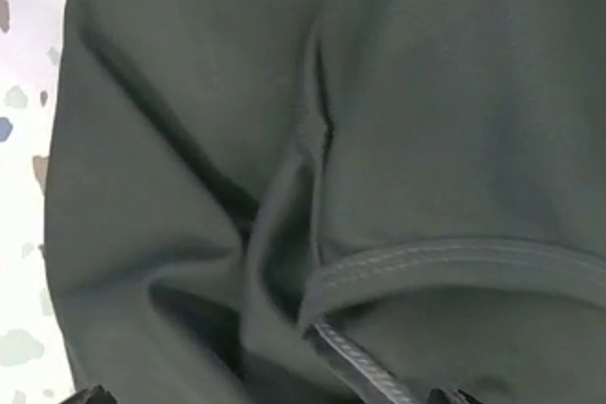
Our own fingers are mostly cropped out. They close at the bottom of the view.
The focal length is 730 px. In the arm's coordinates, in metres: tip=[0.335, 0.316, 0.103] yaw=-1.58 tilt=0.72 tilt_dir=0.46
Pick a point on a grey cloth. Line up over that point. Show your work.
Grey cloth: pixel (412, 127)
Spot straight below the gripper: (348, 331)
Gap right in the image ≈ 0.020 m
Gap up in the image ≈ 0.054 m
Image right, in the arm's axes = (cos(yaw), sin(yaw)) = (cos(-1.58), sin(-1.58)) = (-0.009, -1.000)
Image up, in the arm's axes = (-sin(yaw), cos(yaw)) = (1.000, -0.009)
Move = gap right × image right + gap up × image up = 0.020 × (-0.009, -1.000) + 0.054 × (1.000, -0.009) = (0.054, -0.020) m
Target = tip + move = (0.335, 0.316) + (0.054, -0.020) = (0.389, 0.296) m
Length of the move = √(0.054² + (-0.020)²) = 0.058 m
Lined up before moving (within 0.02 m)? 0.058 ≥ 0.02, so no
